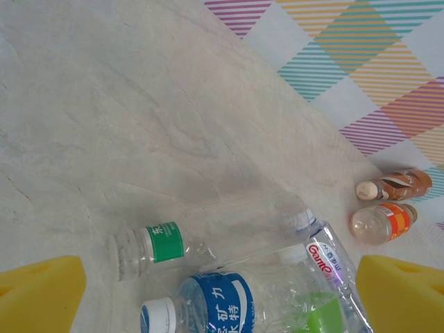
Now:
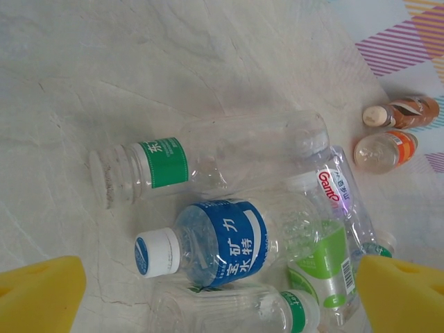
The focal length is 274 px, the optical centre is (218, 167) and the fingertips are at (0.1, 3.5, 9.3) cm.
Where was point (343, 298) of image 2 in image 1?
out of view
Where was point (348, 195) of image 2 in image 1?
[339, 267]
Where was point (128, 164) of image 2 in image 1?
[136, 244]
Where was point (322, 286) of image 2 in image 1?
out of view
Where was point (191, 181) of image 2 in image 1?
[185, 256]
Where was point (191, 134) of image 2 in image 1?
[186, 219]
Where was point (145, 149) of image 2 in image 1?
[150, 232]
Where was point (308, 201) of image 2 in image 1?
[295, 272]
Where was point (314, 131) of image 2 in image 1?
[296, 210]
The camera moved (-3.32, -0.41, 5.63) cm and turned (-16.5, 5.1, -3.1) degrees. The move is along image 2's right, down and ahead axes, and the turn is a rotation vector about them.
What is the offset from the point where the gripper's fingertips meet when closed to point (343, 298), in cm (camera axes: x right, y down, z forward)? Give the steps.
Match in image 1: out of view, so can't triangulate
Depth ≈ 27.4 cm
Right of the camera ≈ 12.8 cm
Down from the camera ≈ 13.3 cm
Offset = (right, down, depth) - fingertips = (12.8, 13.3, 27.4) - (0.1, 3.5, 9.3) = (12.7, 9.8, 18.1) cm
Is that point where the fingertips would close? no
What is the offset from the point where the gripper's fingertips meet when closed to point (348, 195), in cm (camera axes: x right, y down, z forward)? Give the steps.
Match in image 1: (339, 267)
Lens distortion: small
Corrected for the turn = (339, 267) rotated by (16.5, -5.1, 3.1) degrees = (302, 187)
Parallax in x = 302 - 348 = -46 px
Pixels from centre = 302 - 218 = 84 px
Depth = (focal length × move right - pixels from centre × move ahead) / parallax = (274 × (-3.32) - 84 × 5.63) / (-46) = (-909.68 - 472.92) / (-46) = -1382.6 / (-46) = 30.1 cm
Right of the camera ≈ 14.4 cm
Down from the camera ≈ 3.2 cm
Offset = (right, down, depth) - fingertips = (14.4, 3.2, 30.1) - (0.1, 3.5, 9.3) = (14.3, -0.3, 20.8) cm
Is that point where the fingertips would close? no
